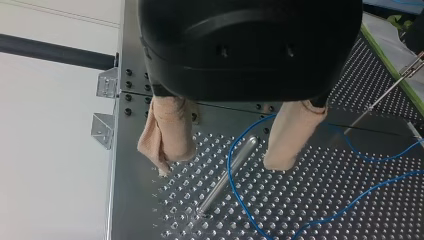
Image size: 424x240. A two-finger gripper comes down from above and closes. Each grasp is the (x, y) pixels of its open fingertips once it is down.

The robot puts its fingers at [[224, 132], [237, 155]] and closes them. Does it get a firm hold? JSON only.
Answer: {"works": false, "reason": "finger_hits_object"}

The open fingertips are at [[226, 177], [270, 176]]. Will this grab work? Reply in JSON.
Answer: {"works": false, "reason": "misses"}

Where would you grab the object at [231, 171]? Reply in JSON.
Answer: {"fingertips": [[228, 157], [255, 156]]}

